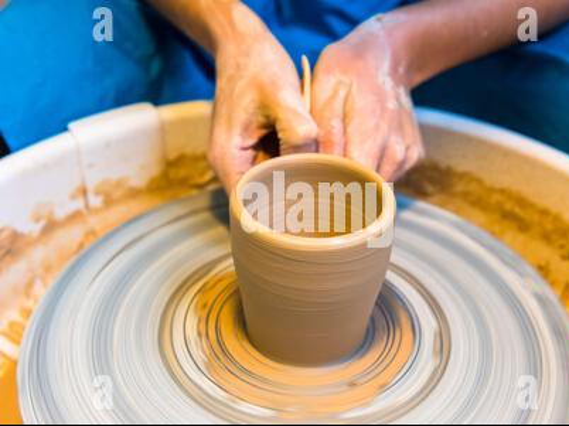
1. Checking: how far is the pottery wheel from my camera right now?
597 mm
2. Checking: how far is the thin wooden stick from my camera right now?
627 mm
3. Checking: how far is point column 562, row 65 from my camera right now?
729 mm
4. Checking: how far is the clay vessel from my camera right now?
535 mm
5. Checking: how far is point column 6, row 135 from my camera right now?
677 mm
